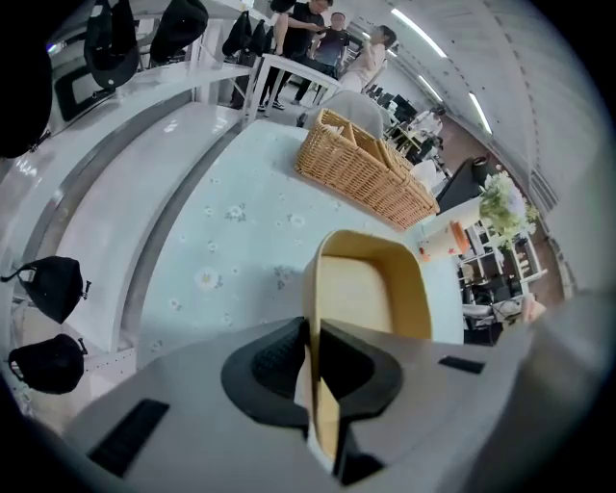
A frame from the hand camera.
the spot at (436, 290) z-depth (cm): 29.9
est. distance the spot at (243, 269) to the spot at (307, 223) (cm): 10.7
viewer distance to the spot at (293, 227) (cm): 19.3
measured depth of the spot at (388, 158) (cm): 21.2
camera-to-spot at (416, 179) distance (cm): 24.9
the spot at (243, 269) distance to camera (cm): 14.5
